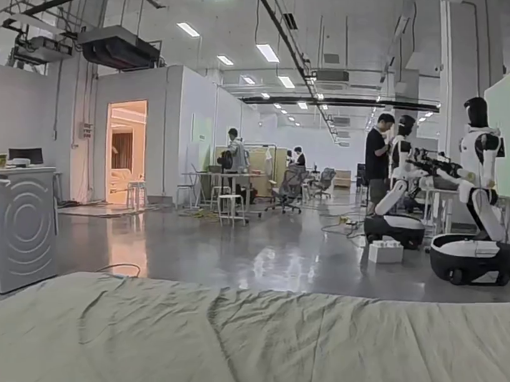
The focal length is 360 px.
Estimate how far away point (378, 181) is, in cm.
455.5
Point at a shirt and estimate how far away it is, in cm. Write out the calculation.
Position in the image: (376, 165)
Endpoints: (377, 128), (377, 179)
Size in the image = 179 - 128 = 51 px
Real size: about 68.1 cm
Distance = focal length * real size / size in the image = 360 * 68.1 / 51 = 480.7 cm
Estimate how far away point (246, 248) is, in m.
3.96
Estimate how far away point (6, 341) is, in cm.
56.5
